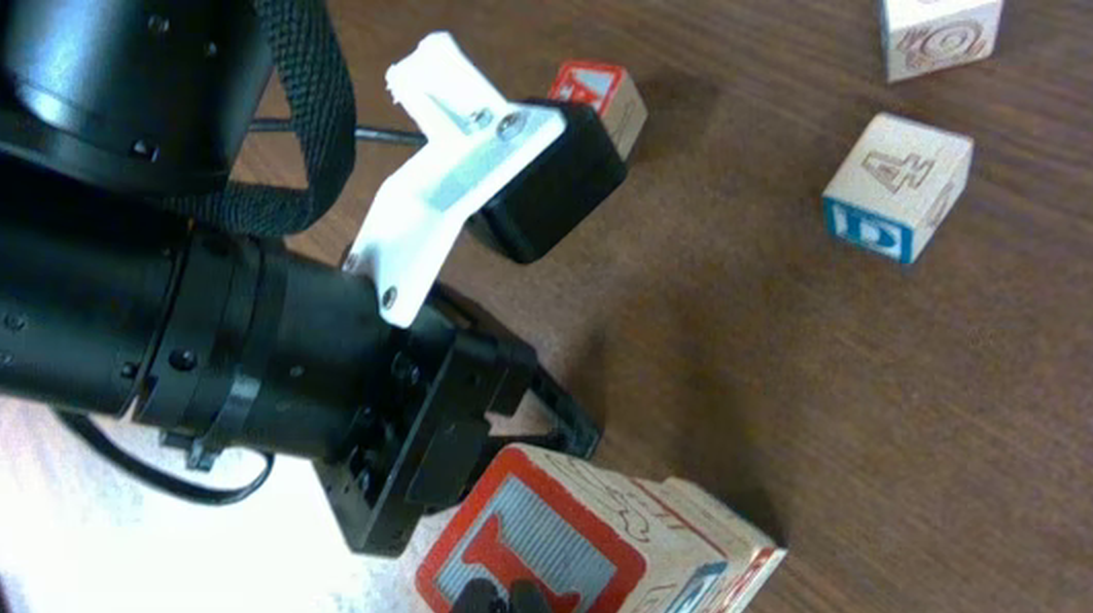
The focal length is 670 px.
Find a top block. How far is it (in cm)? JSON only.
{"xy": [939, 31], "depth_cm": 21.4}
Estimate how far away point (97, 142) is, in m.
0.12
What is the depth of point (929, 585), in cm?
19.8
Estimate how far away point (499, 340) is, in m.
0.17
